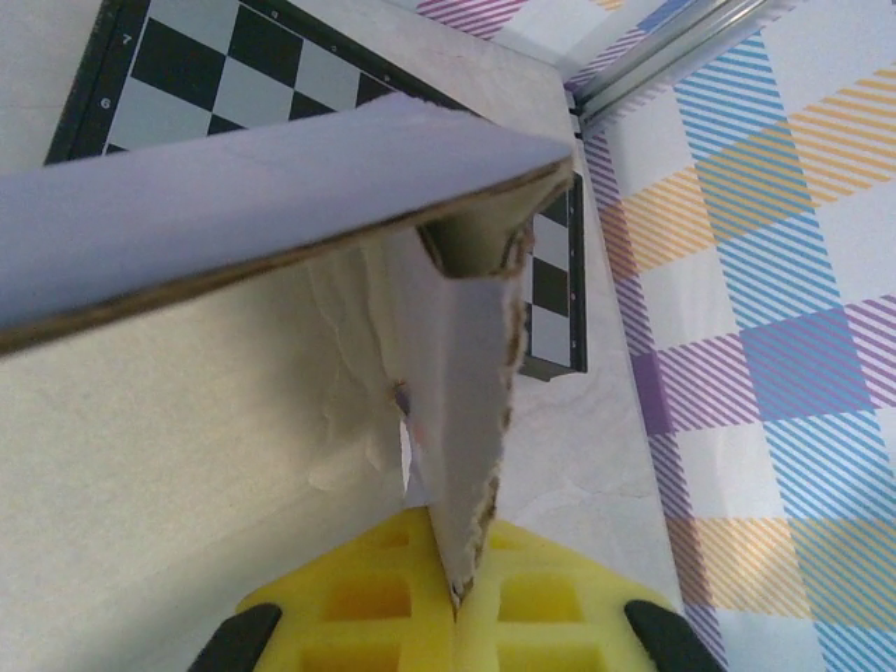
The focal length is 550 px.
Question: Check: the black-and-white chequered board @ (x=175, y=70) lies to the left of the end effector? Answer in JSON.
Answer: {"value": true}

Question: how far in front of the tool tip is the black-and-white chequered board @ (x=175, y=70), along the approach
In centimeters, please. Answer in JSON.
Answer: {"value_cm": 24.8}

